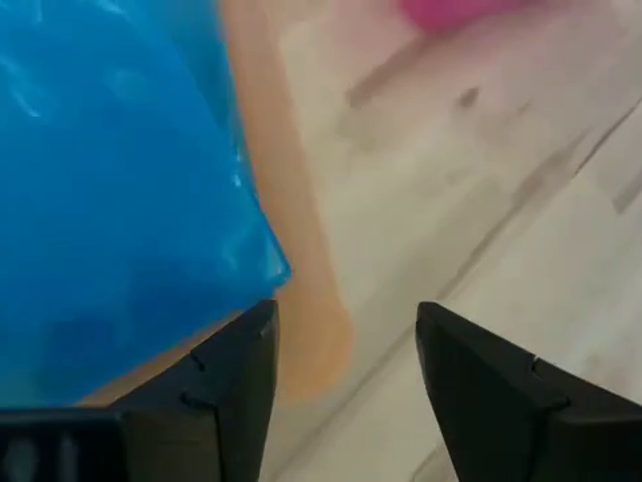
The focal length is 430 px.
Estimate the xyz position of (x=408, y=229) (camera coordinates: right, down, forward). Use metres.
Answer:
(0.052, -0.007, 0.262)

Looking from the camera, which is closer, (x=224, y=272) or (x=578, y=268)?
(x=224, y=272)

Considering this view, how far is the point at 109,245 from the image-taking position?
174mm

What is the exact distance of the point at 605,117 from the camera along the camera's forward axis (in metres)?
0.330

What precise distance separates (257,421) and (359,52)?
9.45 inches

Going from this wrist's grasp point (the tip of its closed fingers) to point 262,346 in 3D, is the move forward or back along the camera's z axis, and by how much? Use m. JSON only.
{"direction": "back", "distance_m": 0.028}

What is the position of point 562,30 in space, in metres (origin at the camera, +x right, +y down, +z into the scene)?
(0.181, -0.158, 0.328)

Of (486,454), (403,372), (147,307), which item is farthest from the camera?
(403,372)

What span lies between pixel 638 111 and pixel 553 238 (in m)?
0.142

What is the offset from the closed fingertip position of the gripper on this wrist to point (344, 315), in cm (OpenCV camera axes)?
(0.5, 2.1, 13.1)

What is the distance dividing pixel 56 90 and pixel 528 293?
28.4 centimetres

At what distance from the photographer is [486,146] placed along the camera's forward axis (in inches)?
11.39

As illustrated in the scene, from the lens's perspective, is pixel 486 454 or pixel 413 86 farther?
pixel 413 86

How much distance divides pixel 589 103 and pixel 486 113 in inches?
3.81

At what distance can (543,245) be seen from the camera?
0.964 ft

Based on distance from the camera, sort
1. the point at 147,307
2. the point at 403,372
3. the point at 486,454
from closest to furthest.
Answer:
1. the point at 486,454
2. the point at 147,307
3. the point at 403,372

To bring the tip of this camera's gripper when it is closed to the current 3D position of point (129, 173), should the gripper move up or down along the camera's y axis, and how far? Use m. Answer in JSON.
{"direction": "up", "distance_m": 0.048}

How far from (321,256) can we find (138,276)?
99mm

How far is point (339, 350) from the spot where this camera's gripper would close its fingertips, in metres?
0.133

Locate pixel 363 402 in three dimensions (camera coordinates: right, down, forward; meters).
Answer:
(0.023, 0.089, 0.238)

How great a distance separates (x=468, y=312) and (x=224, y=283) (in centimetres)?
15.7

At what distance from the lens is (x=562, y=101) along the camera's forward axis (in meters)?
0.318

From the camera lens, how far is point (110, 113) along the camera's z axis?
0.584 feet

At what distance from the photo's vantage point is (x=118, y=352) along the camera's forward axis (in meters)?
0.177

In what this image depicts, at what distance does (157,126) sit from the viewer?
0.604ft

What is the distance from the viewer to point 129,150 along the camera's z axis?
7.08 inches

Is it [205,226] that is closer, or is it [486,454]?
[486,454]
